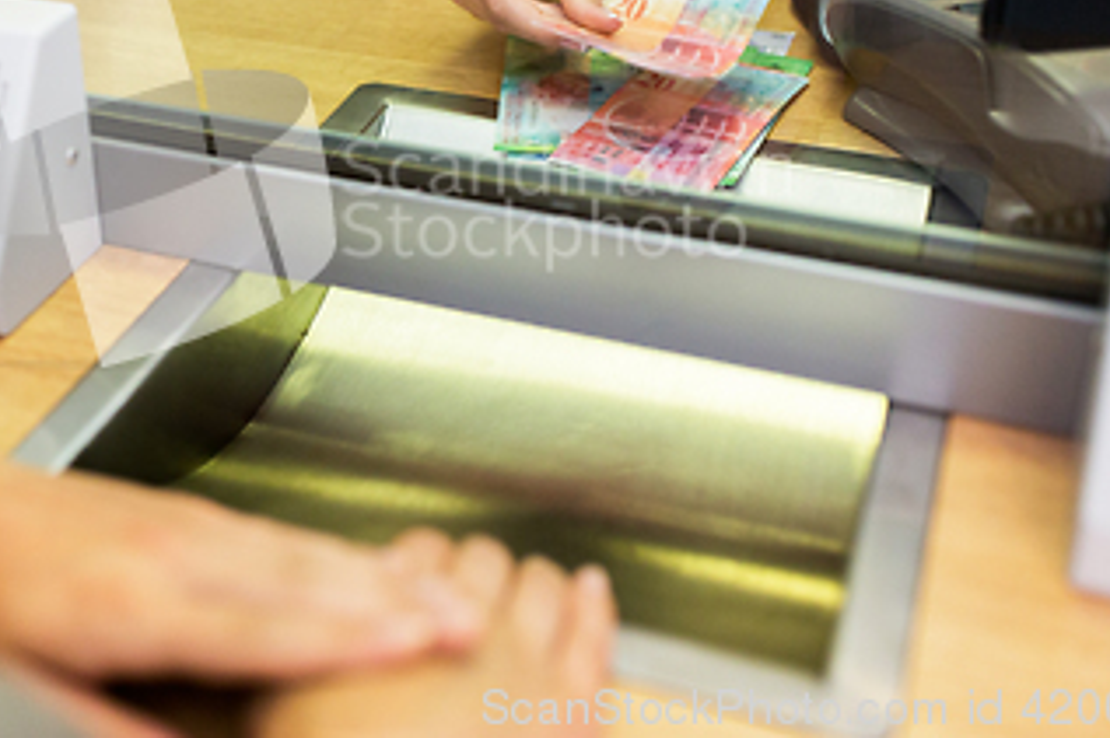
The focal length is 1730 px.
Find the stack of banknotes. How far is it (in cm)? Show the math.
Location: (656, 78)
Edge pixels: (498, 145), (782, 40)
Apparent size = √((782 - 498)² + (145 - 40)²) = 303 px
Real size ≈ 14.1 cm
Depth = focal length · real size / apparent size = 1730 · 14.1 / 303 = 80.5 cm
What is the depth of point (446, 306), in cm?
81.3
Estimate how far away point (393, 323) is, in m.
0.842
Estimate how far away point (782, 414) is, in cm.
77.9
